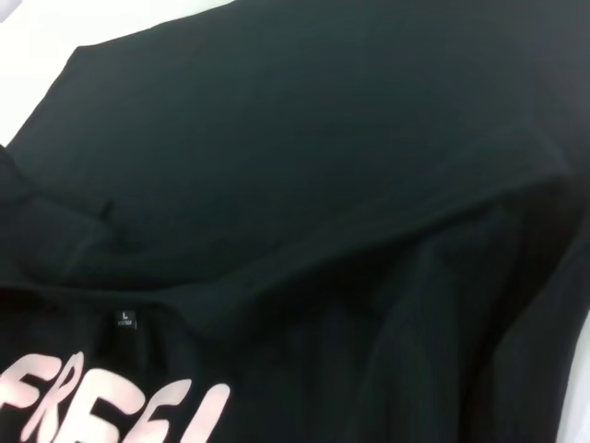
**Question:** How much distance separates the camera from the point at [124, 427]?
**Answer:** Roughly 27.9 centimetres.

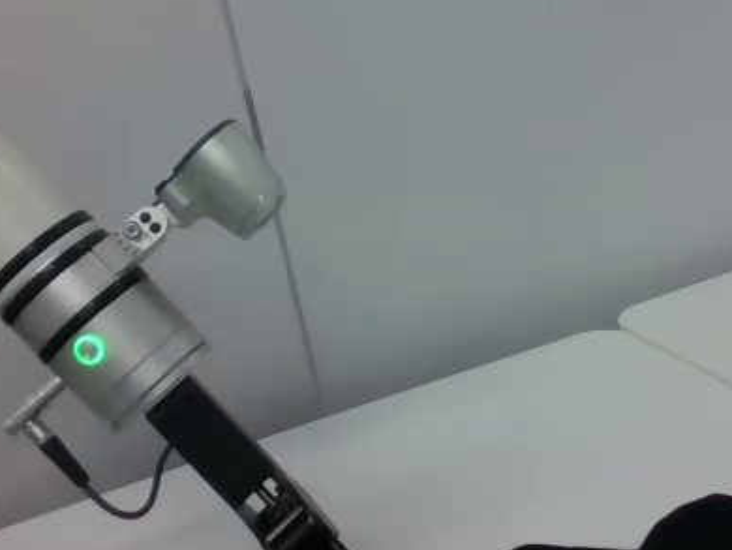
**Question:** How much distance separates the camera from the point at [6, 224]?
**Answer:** Roughly 45.6 centimetres.

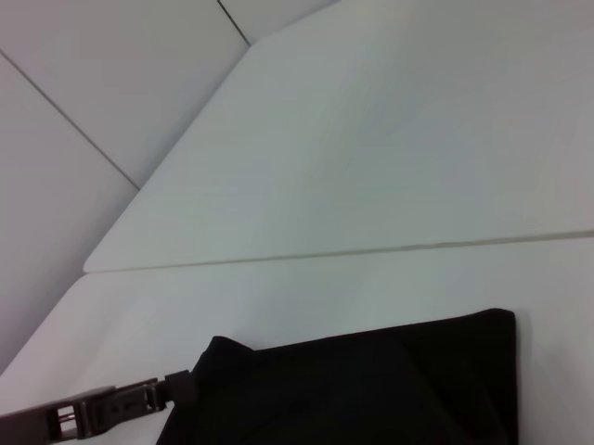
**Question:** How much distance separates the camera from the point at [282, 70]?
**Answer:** Roughly 92.7 centimetres.

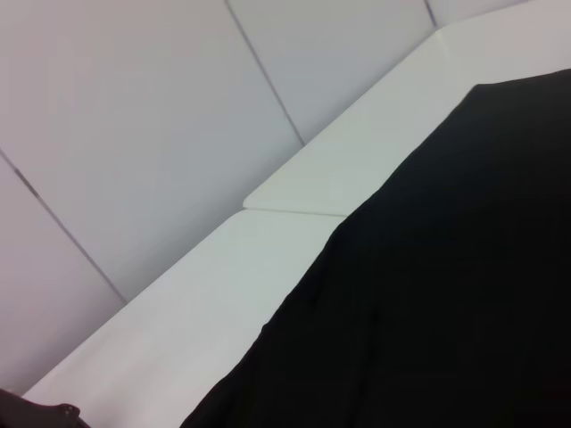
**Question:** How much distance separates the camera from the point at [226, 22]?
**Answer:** Roughly 84.3 centimetres.

